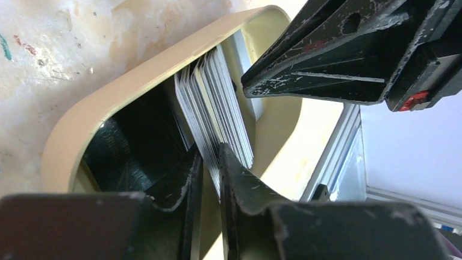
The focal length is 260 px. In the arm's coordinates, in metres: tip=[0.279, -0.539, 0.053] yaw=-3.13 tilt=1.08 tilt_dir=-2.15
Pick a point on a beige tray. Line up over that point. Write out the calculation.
Beige tray: at (262, 23)
Going straight down, the gripper lands at: (207, 148)
Offset right in the image ≈ 0.062 m
Offset up in the image ≈ 0.086 m
Image right, in the arm's axes = (cos(yaw), sin(yaw)) = (cos(-3.13), sin(-3.13)) = (-1.000, -0.012)
Image up, in the arm's axes = (-sin(yaw), cos(yaw)) = (0.012, -1.000)
Move = offset right * image right + offset up * image up = 0.062 * (-1.000, -0.012) + 0.086 * (0.012, -1.000) = (-0.061, -0.087) m
Target = tip + move = (0.279, -0.539) + (-0.061, -0.087) = (0.218, -0.626) m
Length of the move = sqrt((-0.061)^2 + (-0.087)^2) = 0.106 m
Lined up to begin with (within 0.02 m)? 0.106 >= 0.02, so no
